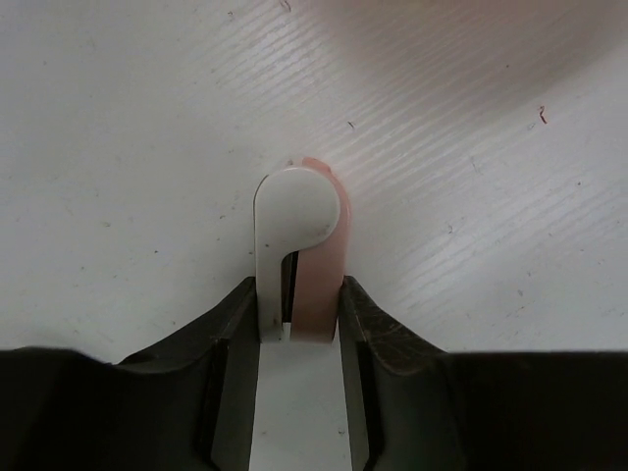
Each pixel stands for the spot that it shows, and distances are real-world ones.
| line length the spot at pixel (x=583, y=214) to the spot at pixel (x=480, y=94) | 6 cm. |
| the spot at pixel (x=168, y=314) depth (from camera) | 15 cm. |
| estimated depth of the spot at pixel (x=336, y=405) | 16 cm. |
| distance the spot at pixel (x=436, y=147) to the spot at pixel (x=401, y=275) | 5 cm. |
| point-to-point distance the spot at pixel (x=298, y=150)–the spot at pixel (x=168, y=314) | 8 cm. |
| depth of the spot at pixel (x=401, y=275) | 15 cm. |
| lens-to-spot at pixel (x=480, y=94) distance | 13 cm. |
